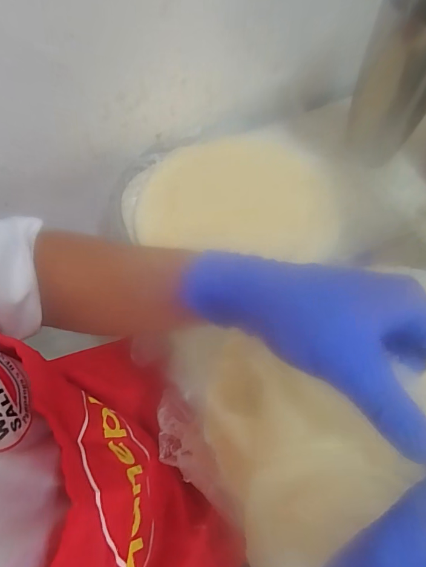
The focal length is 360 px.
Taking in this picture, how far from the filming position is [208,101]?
509 millimetres

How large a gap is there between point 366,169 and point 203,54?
24.4cm

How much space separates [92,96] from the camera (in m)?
0.441

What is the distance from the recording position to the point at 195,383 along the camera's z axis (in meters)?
0.340

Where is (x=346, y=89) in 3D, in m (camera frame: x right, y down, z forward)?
(0.194, -0.273, 0.564)

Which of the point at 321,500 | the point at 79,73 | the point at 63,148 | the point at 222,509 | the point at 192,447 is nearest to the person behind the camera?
the point at 321,500

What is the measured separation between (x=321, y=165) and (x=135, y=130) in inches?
9.63

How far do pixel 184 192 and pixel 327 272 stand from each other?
1.065 ft

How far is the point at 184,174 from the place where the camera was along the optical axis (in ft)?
1.625

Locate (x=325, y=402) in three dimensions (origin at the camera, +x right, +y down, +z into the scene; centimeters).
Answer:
(7.3, 7.8, 22.0)

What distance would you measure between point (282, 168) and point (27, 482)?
1.466ft

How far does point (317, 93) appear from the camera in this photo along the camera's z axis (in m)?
0.559

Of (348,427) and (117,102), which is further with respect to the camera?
(117,102)

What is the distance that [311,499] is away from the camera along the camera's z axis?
0.674 feet

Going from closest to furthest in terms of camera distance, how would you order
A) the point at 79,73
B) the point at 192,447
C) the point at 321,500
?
the point at 321,500, the point at 192,447, the point at 79,73

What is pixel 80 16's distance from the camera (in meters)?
0.360

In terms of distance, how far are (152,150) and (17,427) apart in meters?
0.392

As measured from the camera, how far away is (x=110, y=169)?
0.524 m

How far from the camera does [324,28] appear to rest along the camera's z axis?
0.502 m

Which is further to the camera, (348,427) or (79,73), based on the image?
(79,73)

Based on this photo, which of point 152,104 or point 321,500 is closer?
point 321,500

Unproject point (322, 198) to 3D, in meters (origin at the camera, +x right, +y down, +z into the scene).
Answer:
(0.145, -0.106, 0.489)

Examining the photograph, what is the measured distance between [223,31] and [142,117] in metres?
0.130
